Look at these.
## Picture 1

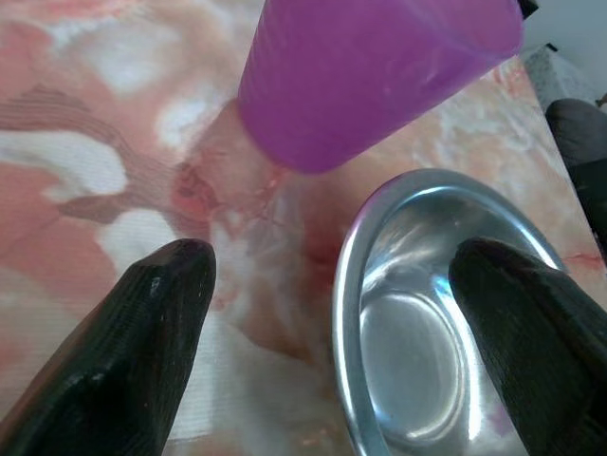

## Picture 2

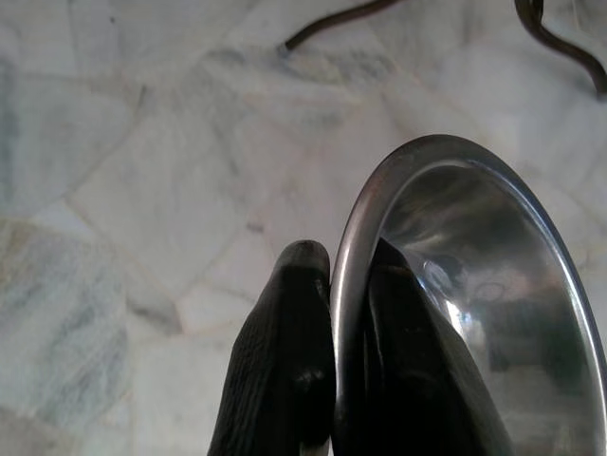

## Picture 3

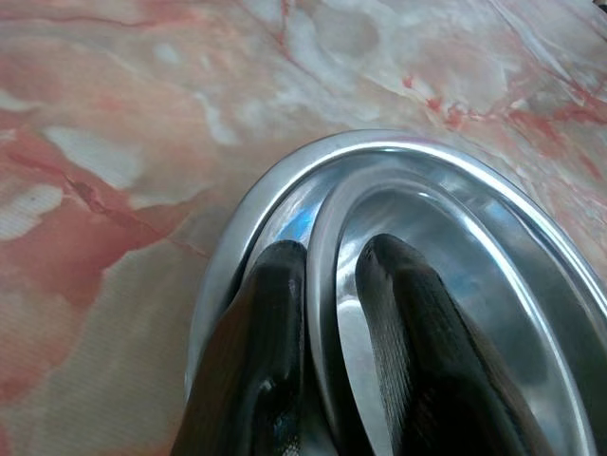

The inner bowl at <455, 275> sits sixteen centimetres from the camera.
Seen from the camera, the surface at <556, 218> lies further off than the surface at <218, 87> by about eight centimetres.
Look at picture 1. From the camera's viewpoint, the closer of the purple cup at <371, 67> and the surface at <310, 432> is the purple cup at <371, 67>.
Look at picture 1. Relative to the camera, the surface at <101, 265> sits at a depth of eleven centimetres.
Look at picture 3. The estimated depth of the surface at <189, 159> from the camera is sixteen centimetres.
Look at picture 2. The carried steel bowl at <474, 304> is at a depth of fifteen centimetres.
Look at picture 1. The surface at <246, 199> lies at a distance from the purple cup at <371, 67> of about seven centimetres.
